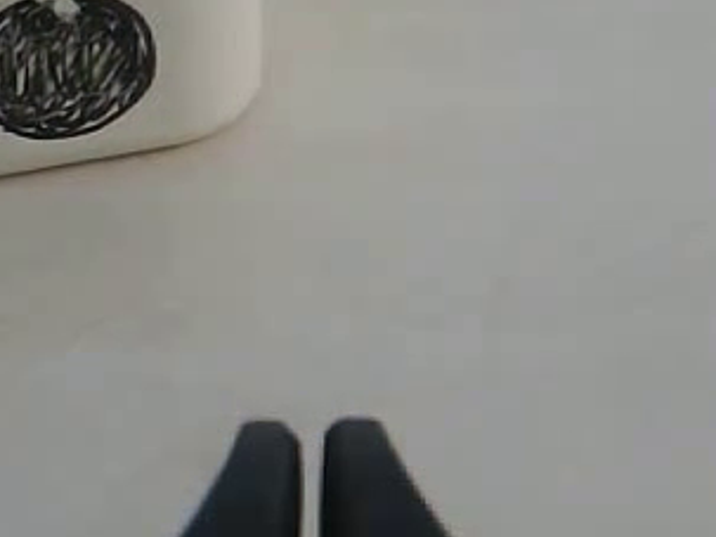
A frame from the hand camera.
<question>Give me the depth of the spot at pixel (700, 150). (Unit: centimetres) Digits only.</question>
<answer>47.8</answer>
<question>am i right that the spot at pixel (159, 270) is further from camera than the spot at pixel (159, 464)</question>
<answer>Yes.</answer>
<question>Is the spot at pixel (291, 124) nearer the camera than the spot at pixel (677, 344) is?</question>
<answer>No.</answer>
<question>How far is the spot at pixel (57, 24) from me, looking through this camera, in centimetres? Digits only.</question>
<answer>41.8</answer>
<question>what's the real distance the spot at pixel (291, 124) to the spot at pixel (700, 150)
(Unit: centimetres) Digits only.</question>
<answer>16.9</answer>
